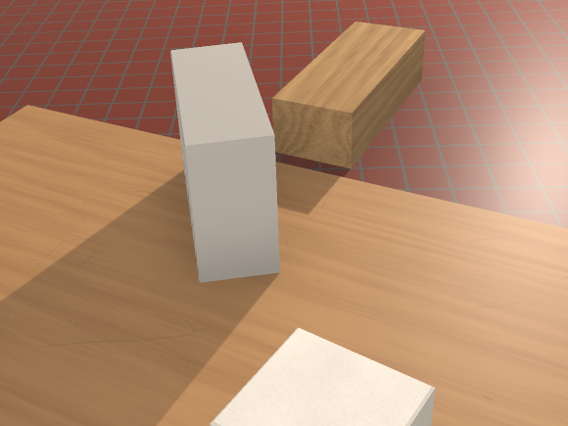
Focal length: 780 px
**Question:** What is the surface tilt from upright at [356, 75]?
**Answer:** about 90°

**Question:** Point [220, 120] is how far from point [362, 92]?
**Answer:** about 141 millimetres

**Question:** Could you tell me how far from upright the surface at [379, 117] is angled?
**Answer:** about 0°

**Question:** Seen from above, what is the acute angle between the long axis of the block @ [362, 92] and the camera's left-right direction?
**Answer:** about 64°

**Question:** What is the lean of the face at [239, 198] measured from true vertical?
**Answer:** about 0°

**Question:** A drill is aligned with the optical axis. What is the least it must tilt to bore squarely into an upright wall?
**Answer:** about 35°

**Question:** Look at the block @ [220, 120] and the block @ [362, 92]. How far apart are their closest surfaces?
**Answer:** about 22 millimetres

